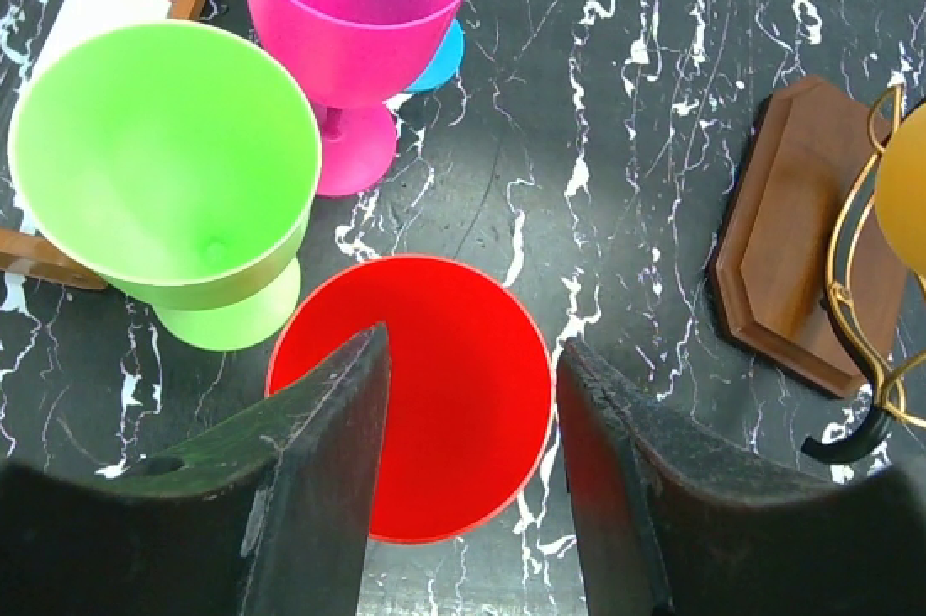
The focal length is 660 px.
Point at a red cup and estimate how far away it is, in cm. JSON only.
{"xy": [468, 384], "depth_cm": 22.7}
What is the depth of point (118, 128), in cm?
22.4
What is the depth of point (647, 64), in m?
0.450
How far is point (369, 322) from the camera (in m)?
0.221
